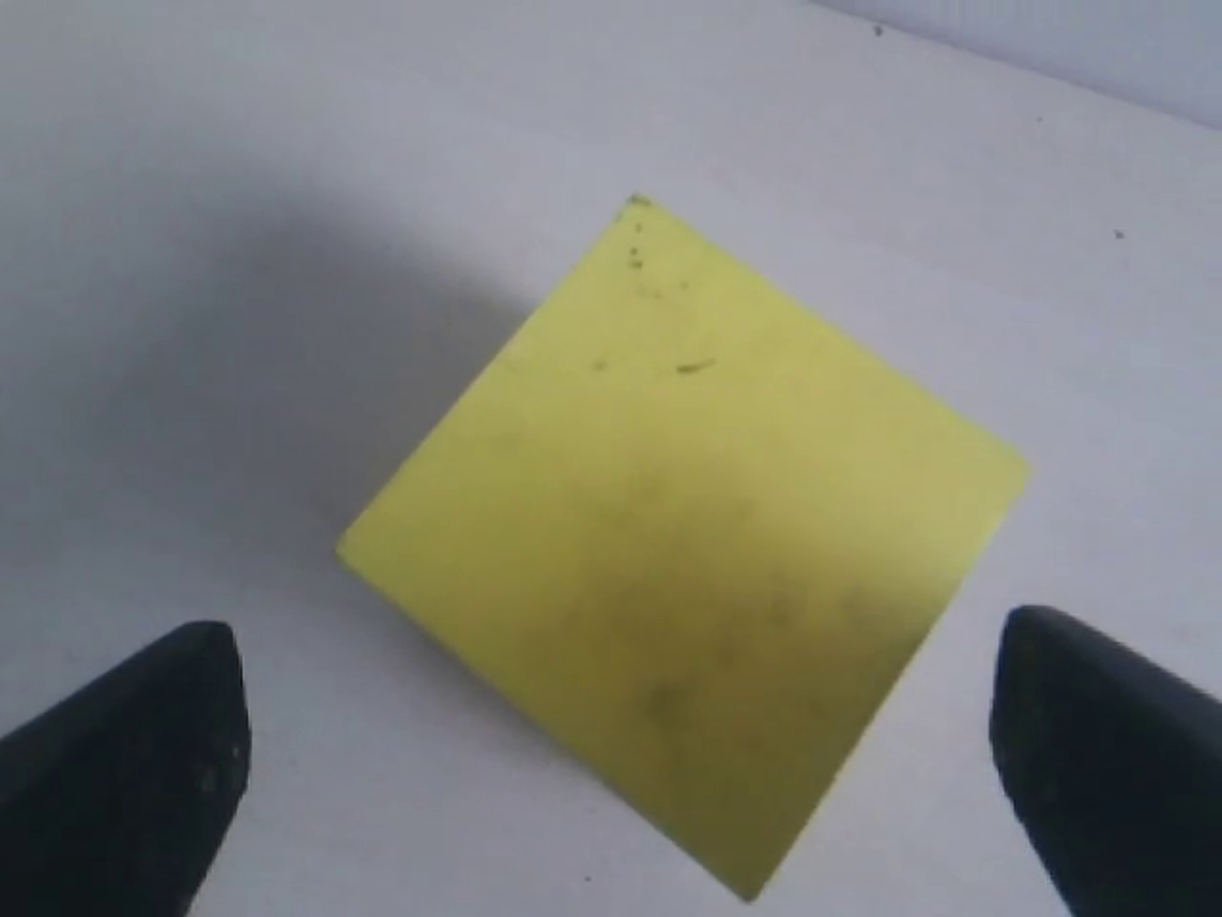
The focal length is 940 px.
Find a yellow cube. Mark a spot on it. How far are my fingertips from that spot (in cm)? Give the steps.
Where the fingertips would meet: pixel (619, 685), depth ≈ 12.0 cm
Yellow cube: pixel (688, 526), depth ≈ 10.7 cm
Forward = object depth - fingertip depth = 10.7 - 12.0 = -1.3 cm
Right of the fingertips ≈ 0.8 cm
Down from the fingertips ≈ -2.2 cm
Straight-line distance = √(forward² + right² + down²) = √((-1.3)² + 0.8² + (-2.2)²) = 2.7 cm
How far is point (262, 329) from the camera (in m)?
0.18
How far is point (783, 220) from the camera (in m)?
0.18
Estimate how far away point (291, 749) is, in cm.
15.6
